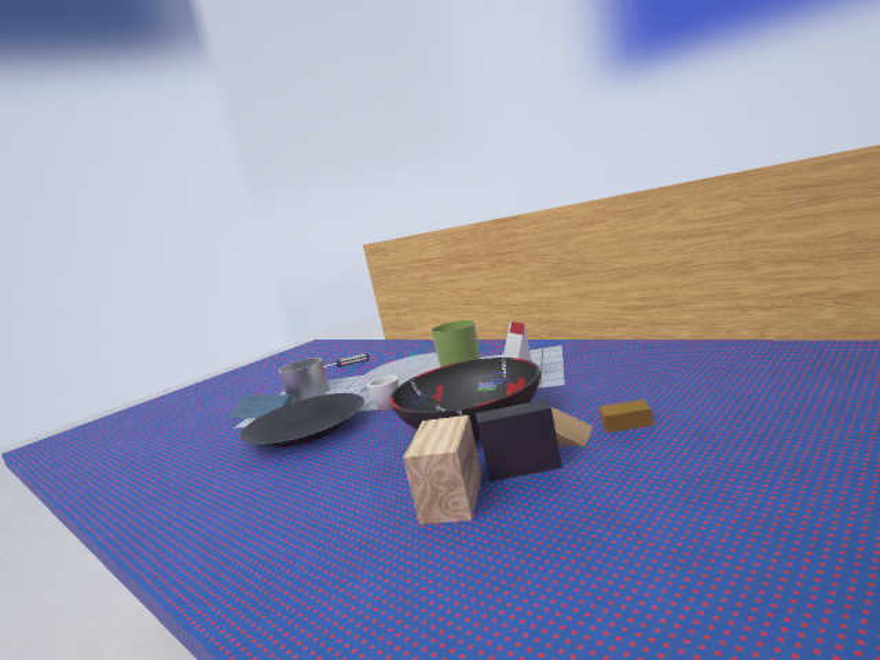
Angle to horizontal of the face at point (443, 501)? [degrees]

90

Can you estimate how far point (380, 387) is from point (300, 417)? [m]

0.160

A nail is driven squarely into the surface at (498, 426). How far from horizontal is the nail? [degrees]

1

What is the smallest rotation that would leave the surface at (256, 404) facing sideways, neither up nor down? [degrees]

62

